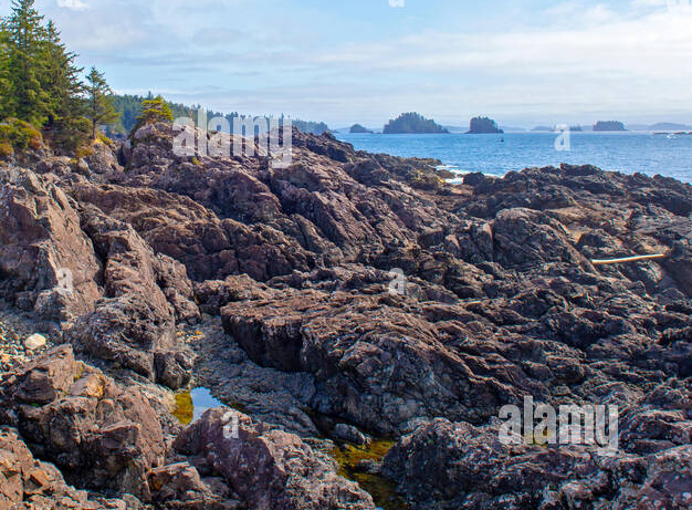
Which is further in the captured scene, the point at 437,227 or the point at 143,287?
the point at 437,227

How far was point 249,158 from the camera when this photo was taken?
3809 cm

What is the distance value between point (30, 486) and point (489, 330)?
41.9 feet

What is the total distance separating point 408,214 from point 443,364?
19.8 metres

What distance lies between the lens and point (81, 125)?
4427cm

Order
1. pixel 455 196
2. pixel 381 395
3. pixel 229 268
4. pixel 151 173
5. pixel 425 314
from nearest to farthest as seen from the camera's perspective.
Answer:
1. pixel 381 395
2. pixel 425 314
3. pixel 229 268
4. pixel 151 173
5. pixel 455 196

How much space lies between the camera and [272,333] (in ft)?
60.8

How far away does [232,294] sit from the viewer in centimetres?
2288

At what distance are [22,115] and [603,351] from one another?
39.2 metres

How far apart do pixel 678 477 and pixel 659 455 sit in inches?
23.1

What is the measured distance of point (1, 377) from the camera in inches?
529

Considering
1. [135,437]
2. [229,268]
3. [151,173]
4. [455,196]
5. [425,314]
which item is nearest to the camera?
[135,437]

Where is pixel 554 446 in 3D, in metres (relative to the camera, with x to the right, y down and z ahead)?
(3.68, 3.44, 13.31)

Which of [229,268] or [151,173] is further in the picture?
[151,173]

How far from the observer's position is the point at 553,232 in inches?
1070

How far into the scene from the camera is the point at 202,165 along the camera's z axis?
34.2m

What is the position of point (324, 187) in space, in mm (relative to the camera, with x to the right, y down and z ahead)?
(-1198, -3404, 32560)

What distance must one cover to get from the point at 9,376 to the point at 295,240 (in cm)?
1720

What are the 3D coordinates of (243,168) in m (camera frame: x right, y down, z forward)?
(-5.52, -4.62, 34.15)

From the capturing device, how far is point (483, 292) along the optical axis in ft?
75.3

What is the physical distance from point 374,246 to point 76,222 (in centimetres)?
1270

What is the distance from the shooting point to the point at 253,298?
2215 cm
